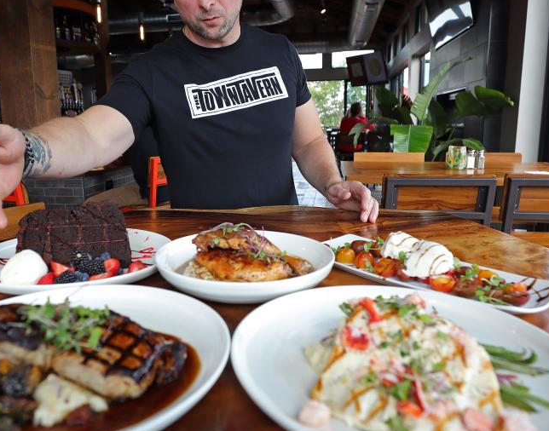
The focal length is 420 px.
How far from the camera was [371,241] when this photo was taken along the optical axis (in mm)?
1327

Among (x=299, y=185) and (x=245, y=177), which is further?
(x=299, y=185)

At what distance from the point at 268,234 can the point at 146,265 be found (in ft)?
1.34

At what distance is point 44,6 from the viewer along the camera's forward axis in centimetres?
434

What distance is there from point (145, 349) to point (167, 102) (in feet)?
5.29

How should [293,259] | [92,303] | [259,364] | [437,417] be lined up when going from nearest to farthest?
[437,417]
[259,364]
[92,303]
[293,259]

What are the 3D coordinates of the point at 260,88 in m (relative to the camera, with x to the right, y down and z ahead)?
(-0.08, -0.67, 2.17)

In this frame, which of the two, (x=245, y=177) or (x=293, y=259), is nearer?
(x=293, y=259)

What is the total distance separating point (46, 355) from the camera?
0.63 meters

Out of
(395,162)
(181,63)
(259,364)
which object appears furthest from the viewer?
(395,162)

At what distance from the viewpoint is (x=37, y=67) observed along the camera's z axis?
14.0 ft

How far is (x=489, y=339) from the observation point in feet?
2.65

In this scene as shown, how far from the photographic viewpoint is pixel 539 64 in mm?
4894

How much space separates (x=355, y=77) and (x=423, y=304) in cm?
1325

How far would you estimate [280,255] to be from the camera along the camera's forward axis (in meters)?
1.13

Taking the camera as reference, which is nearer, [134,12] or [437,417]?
[437,417]

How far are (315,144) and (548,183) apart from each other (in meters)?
1.59

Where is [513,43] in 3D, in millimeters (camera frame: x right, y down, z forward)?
(2782, -2029, 5143)

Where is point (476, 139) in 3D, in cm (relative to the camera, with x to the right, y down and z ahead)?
(279, -108, 614)

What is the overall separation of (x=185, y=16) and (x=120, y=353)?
1842 mm

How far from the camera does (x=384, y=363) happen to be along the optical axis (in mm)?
674

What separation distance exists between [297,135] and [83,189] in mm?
3155

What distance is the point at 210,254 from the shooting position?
1063mm
